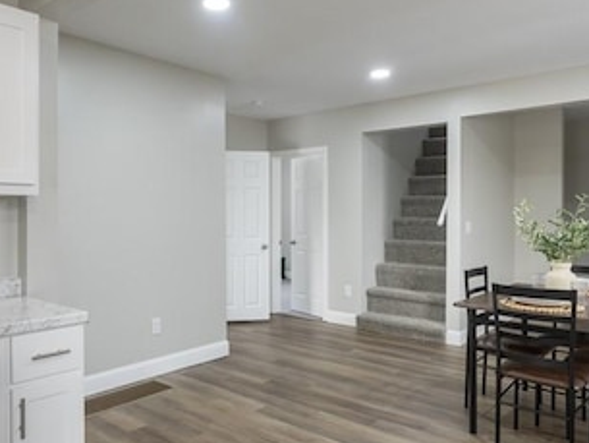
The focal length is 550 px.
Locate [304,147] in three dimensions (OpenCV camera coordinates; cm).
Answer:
(8, -91, 683)

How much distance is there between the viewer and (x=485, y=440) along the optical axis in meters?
3.31

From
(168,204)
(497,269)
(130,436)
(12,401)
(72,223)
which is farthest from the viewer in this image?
(497,269)

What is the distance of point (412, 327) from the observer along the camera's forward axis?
19.1ft

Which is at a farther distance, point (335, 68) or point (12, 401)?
point (335, 68)

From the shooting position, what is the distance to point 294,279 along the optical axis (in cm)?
737

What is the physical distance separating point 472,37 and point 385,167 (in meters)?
2.81

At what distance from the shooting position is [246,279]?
6.28 metres

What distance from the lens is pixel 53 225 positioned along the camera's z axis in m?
2.59

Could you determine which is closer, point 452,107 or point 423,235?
point 452,107

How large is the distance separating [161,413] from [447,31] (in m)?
3.14

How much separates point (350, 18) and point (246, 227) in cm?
315

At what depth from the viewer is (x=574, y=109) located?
252 inches

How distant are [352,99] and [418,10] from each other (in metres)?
2.60

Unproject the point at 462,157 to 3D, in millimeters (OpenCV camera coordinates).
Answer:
(1596, -623, 5584)

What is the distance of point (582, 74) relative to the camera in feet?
15.8

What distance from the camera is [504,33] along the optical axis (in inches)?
153

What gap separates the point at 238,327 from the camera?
6121 millimetres

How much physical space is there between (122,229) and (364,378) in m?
2.21

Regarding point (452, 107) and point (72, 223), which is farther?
point (452, 107)

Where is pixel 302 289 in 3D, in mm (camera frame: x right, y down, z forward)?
(64, 876, 7219)

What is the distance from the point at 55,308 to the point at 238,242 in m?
4.03

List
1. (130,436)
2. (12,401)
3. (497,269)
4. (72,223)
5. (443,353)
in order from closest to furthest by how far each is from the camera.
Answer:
(12,401)
(130,436)
(72,223)
(443,353)
(497,269)
